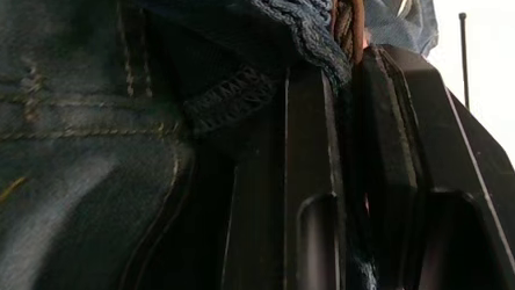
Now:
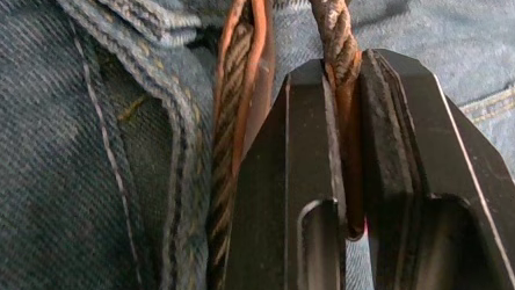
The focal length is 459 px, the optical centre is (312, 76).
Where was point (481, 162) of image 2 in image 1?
on the gripper
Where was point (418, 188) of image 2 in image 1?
on the gripper
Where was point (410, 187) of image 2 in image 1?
on the gripper
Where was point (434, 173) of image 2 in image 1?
on the gripper
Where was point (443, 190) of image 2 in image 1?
on the gripper
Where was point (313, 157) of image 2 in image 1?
on the gripper
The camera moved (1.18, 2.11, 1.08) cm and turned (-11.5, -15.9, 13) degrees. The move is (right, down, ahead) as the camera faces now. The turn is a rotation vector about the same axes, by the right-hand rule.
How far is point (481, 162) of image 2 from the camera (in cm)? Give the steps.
Match in image 1: it moves with the camera, so can't triangulate
Depth by eye ≈ 6.4 cm
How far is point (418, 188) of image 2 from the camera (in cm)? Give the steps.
Match in image 1: it moves with the camera, so can't triangulate
Depth by eye ≈ 6.1 cm
